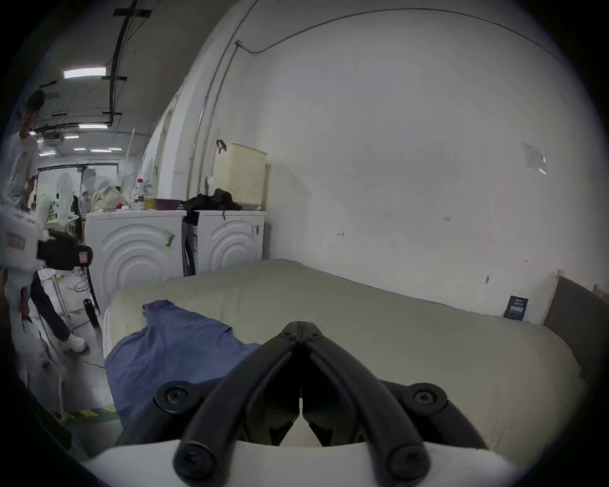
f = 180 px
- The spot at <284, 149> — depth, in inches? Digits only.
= 54.4
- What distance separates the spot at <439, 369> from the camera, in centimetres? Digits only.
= 34.4
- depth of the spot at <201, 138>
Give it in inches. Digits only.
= 59.1
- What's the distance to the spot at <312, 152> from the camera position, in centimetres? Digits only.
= 123.6
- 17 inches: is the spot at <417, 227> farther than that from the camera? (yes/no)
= Yes.
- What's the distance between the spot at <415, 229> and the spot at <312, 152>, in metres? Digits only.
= 0.887
